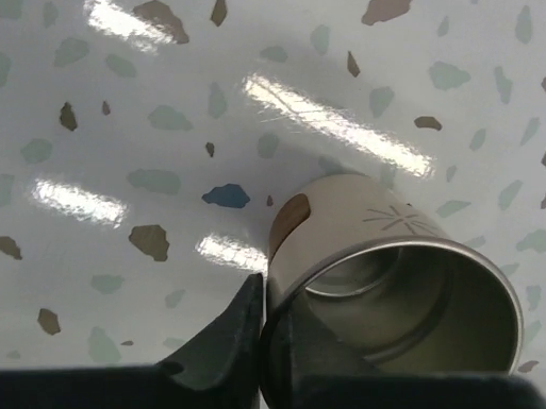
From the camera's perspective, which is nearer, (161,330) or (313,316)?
(313,316)

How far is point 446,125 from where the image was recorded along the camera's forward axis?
0.188 metres

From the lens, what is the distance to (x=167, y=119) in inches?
6.63

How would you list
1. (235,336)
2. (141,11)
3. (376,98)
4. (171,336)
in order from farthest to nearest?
1. (171,336)
2. (376,98)
3. (141,11)
4. (235,336)

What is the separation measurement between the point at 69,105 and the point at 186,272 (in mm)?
83

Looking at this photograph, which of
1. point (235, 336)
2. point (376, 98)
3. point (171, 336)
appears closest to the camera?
point (235, 336)

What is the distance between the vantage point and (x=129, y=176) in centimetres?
17.3

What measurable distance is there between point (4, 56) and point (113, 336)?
0.403 ft

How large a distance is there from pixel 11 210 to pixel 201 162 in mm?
77

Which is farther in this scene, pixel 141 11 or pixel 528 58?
pixel 528 58

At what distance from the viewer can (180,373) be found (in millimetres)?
68

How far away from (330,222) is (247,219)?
0.063 metres

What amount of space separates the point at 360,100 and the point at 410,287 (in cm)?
8.4

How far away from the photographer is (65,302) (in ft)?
0.610

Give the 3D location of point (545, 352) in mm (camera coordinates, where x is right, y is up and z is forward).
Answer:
(170, -93, 245)

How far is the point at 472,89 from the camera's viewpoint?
0.184 meters

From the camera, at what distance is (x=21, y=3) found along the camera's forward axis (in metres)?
0.149

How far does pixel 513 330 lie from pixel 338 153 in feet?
0.323

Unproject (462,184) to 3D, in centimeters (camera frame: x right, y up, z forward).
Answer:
(9.3, 1.0, 19.9)

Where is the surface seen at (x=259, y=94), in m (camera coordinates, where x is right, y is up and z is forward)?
(-0.005, 0.045, 0.171)

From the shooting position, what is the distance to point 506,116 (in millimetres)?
191

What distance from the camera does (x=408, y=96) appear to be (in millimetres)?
180

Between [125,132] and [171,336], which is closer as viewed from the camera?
[125,132]
